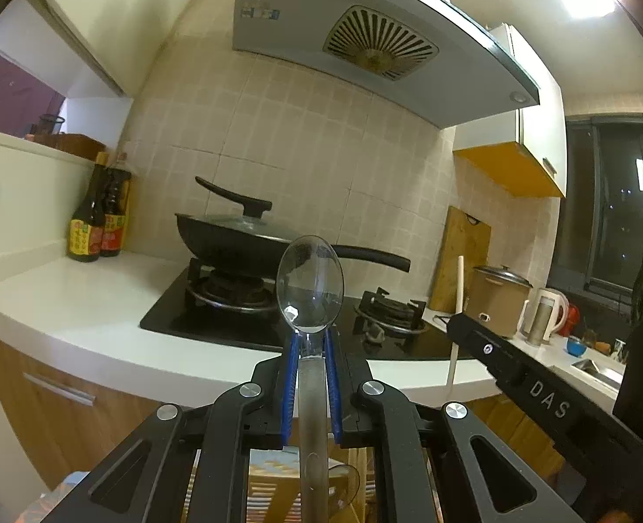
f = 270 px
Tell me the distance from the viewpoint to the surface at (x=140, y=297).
About 41.5 centimeters
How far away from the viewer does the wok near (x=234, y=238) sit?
About 43.9 centimeters
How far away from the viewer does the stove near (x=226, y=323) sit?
About 42.6 centimeters
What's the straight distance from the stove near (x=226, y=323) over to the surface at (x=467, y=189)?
About 115.8 centimeters
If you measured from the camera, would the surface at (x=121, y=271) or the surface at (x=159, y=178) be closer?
The surface at (x=121, y=271)
